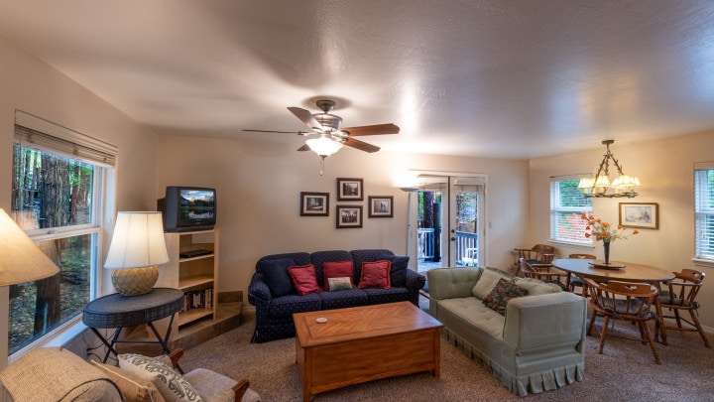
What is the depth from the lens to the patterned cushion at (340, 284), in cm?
384.4
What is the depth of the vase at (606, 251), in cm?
364.5
